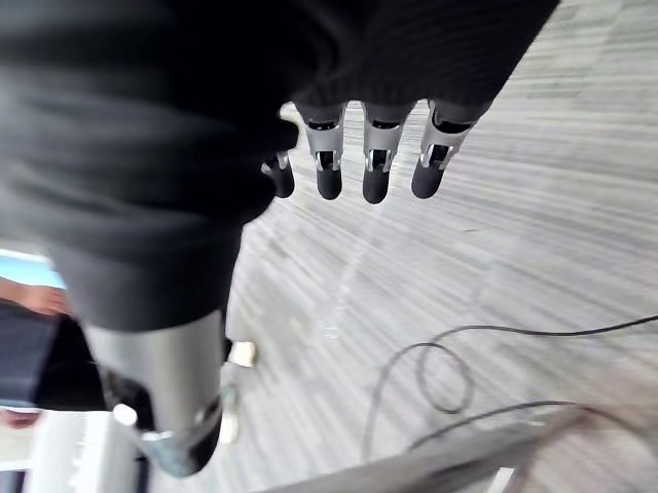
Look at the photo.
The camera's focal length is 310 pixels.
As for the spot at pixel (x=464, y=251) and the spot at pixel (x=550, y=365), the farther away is the spot at pixel (x=464, y=251).
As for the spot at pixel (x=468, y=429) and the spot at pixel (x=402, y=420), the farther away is the spot at pixel (x=402, y=420).
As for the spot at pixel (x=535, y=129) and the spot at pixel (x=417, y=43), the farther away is the spot at pixel (x=535, y=129).
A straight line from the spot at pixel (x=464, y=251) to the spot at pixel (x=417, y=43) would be 0.683 m long.
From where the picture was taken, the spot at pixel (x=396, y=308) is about 0.778 m away.
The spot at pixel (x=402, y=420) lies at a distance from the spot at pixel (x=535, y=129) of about 0.678 m.
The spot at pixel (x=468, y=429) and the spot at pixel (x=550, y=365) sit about 0.196 m from each other.
